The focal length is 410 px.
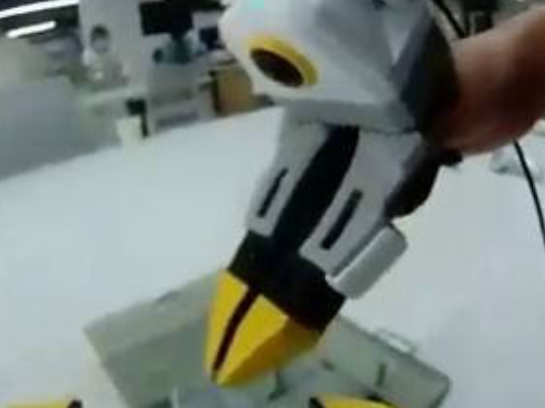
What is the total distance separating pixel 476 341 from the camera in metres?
0.319

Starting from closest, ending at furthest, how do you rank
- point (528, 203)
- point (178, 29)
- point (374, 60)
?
point (374, 60), point (528, 203), point (178, 29)

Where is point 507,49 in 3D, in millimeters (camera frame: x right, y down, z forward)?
(116, -73, 163)

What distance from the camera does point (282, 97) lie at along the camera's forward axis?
17.3 centimetres

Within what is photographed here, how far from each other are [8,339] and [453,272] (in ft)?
1.584

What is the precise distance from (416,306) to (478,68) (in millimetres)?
265

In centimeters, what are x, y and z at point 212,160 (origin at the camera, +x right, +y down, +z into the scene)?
(-12.9, -9.5, 89.0)

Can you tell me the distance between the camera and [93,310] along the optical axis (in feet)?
1.292

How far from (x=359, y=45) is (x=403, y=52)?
17 mm

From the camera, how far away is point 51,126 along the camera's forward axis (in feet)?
3.722

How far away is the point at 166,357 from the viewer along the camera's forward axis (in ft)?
0.943

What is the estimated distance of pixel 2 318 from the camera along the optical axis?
37.3 cm

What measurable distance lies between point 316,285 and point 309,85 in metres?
0.075

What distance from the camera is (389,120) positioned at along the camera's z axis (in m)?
0.145

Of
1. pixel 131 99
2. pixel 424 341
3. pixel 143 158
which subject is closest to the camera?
pixel 424 341

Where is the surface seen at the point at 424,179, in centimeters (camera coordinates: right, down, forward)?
(6.3, -1.0, 16.0)

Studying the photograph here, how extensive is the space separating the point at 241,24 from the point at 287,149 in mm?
70

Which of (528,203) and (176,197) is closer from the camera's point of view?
(528,203)

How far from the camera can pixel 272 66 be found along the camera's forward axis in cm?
14.5

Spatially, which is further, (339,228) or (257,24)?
(339,228)

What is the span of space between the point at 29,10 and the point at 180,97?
273.6 cm

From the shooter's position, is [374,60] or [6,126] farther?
[6,126]

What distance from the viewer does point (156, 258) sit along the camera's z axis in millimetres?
494
